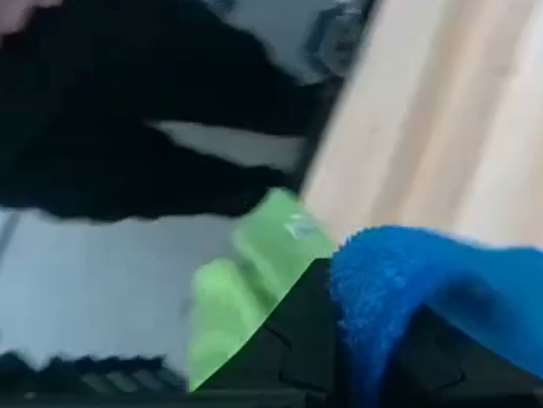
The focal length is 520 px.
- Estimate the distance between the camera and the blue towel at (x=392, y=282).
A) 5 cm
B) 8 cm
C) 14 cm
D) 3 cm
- B)
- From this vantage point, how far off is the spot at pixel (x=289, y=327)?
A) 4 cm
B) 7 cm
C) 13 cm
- B)
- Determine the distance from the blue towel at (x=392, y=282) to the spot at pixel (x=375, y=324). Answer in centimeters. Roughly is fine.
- 1 cm
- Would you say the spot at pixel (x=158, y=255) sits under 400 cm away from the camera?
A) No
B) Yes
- B)
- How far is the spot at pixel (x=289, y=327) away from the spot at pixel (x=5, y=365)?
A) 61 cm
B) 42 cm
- A)
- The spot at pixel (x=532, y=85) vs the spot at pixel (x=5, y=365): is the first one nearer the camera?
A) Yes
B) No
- A)
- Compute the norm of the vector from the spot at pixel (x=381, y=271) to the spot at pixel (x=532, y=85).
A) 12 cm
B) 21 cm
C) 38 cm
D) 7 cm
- C)
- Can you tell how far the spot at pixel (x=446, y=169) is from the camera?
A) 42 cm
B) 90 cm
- A)
